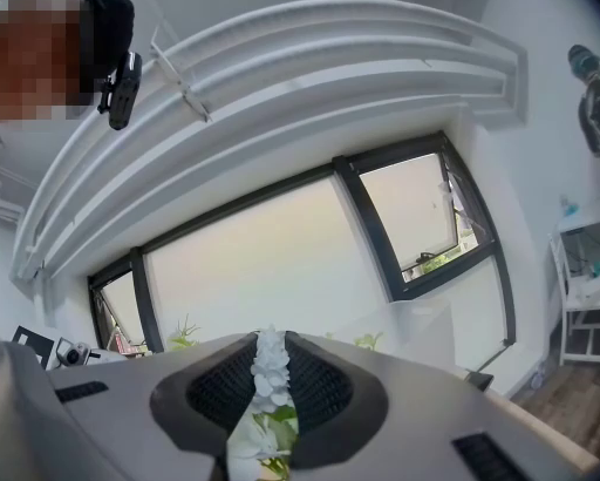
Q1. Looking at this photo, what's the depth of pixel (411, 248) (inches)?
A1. Approximately 44.4 in.

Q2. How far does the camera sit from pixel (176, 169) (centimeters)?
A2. Approximately 81.2 cm.

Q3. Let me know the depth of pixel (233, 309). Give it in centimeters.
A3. Approximately 99.7 cm.

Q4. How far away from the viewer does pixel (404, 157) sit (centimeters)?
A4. Approximately 105.0 cm.

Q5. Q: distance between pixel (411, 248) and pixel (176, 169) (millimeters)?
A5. Approximately 1550 mm.

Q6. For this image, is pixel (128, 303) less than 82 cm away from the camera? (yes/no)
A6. No.

